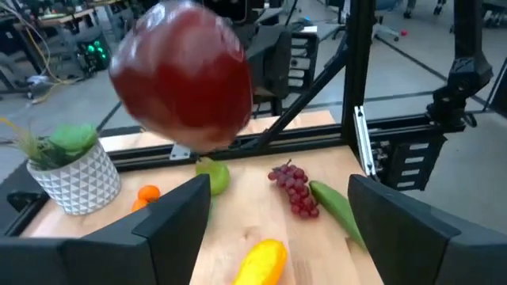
**Using a camera frame where z increases straight out from the lens, is the z value of the yellow pepper at (x=263, y=264) larger than that of the dark red apple at (x=180, y=74)?**
yes

**After applying np.flipud to the image, which would appear higher, the yellow pepper at (x=263, y=264) or the dark red apple at (x=180, y=74)?**
the yellow pepper

**Suppose scene points in front of the lens get negative z values. Which object's z is the minimum of the two, the dark red apple at (x=180, y=74) or the yellow pepper at (x=263, y=264)?**
the yellow pepper

**If the yellow pepper at (x=263, y=264) and the dark red apple at (x=180, y=74) traded places in a tray, with the yellow pepper at (x=263, y=264) moving to where the dark red apple at (x=180, y=74) is, which way in the image would the yellow pepper at (x=263, y=264) move, left or right?**
left

**Viewing this image upside down (turned, not mirrored), which side of the dark red apple at (x=180, y=74) is the yellow pepper at (x=263, y=264) on, left or right?**
left

